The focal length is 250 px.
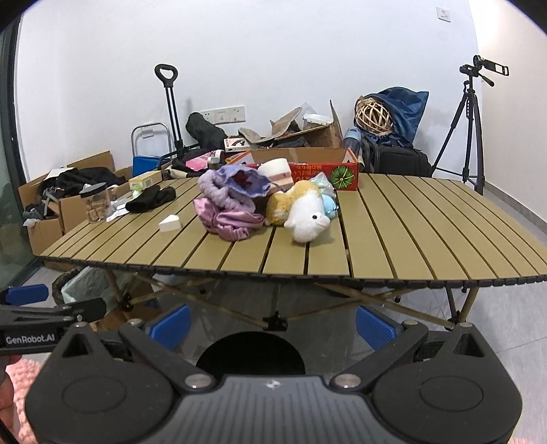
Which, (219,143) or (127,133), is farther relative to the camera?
(127,133)

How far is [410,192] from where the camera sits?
587 millimetres

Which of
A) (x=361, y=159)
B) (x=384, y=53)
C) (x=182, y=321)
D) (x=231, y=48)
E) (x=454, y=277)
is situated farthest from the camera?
(x=231, y=48)

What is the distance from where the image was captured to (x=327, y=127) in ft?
2.915

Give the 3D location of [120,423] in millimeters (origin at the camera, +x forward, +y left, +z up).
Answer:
(36, 32, -37)

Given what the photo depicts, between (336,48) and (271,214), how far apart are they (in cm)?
115.5

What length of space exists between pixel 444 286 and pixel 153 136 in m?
1.624

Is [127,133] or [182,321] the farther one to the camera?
[127,133]

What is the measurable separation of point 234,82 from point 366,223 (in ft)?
3.833

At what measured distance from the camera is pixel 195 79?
1.150 m

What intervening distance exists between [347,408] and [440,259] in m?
0.362

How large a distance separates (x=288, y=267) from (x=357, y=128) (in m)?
0.806

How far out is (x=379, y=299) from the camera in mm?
418

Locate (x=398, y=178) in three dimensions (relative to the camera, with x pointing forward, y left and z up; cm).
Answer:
(70.0, -38.2, 21.2)

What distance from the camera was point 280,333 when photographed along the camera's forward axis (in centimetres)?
85.8

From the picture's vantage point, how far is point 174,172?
96.4cm

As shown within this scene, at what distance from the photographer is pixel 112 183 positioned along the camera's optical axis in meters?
1.183

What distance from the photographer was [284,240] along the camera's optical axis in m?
0.406

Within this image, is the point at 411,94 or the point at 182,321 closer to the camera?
the point at 182,321

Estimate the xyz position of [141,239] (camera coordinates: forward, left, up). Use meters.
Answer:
(0.454, 0.265, 0.014)

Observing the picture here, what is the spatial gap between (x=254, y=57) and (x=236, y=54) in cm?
9.9

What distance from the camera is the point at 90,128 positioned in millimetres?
1322

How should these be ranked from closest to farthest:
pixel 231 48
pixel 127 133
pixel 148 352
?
pixel 148 352 < pixel 231 48 < pixel 127 133
